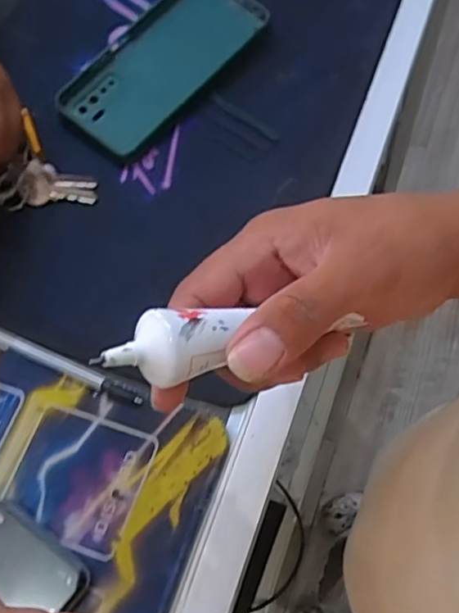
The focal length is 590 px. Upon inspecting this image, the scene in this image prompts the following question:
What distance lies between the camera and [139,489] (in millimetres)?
341

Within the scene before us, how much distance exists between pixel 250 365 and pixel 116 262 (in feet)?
0.793

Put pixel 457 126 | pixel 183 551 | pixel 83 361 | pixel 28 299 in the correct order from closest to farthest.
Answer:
1. pixel 183 551
2. pixel 83 361
3. pixel 28 299
4. pixel 457 126

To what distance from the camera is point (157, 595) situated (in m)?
0.315

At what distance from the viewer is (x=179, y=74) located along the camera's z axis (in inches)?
18.62

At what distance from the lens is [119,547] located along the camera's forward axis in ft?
1.072

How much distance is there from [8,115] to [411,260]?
299mm

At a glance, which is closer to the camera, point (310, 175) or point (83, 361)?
point (83, 361)

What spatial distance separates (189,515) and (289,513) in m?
0.771

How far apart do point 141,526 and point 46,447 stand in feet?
0.252

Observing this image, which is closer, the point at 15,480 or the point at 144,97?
the point at 15,480

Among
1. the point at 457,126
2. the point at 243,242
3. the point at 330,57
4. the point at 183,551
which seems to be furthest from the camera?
the point at 457,126

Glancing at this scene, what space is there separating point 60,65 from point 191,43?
0.102 m

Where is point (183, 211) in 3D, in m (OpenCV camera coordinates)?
(-0.031, -0.064, 0.426)

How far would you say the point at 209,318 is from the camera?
21.7 cm

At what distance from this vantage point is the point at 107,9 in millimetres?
506

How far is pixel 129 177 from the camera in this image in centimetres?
43.8

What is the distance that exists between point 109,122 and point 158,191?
69 mm

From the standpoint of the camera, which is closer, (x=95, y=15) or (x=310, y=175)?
(x=310, y=175)

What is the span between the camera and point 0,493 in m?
0.342

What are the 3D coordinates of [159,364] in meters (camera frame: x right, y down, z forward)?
(-0.025, 0.021, 0.212)

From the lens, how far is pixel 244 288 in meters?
0.253

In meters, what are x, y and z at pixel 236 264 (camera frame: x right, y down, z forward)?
(0.003, -0.017, 0.251)
